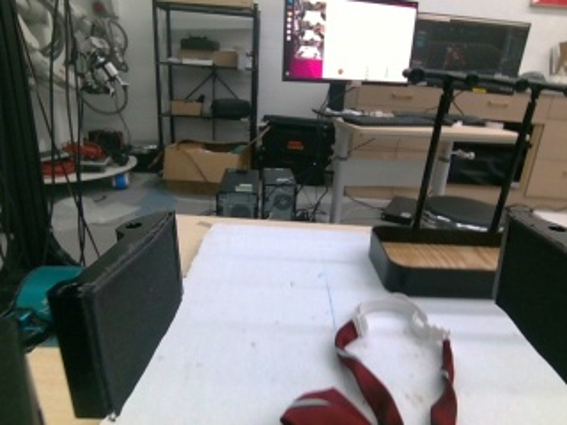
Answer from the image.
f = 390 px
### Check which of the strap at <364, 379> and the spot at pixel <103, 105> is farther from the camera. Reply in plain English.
The spot at pixel <103, 105> is further.

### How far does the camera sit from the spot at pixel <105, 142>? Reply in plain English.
Maybe 2.90 meters.

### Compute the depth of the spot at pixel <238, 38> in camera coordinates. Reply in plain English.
2.99 meters from the camera.

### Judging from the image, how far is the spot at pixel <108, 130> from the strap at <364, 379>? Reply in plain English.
Estimated: 3.21 meters.

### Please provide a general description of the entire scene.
The photo shows a laboratory or workshop viewed from between two black gripper jaws. A white-covered table in the foreground holds a dark red fabric item with a pale plastic piece, along with a black stand that has a wood-patterned base. Behind it are a metal shelving unit, cardboard boxes, computer towers, screens, desks and robotic equipment.

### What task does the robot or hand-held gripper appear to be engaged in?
The open gripper appears to be approaching items on a work surface, possibly to pick one up or place it elsewhere.

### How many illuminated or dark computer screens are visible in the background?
Two screens.

